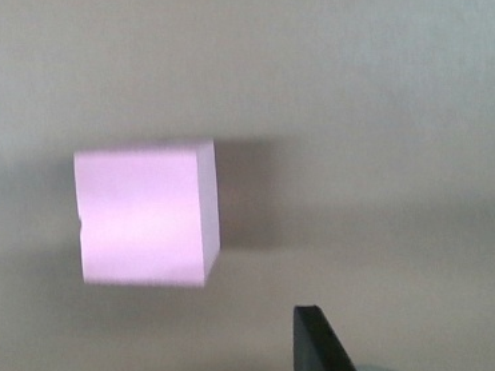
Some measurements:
<question>how far do the fingers have to go forward to get to the pink block
Reply in plain English.</question>
<answer>75mm more.</answer>
<question>wrist cam: the pink block above or below the jaws' center line, how far
Reply in plain English.</question>
<answer>The pink block is 17mm up.</answer>
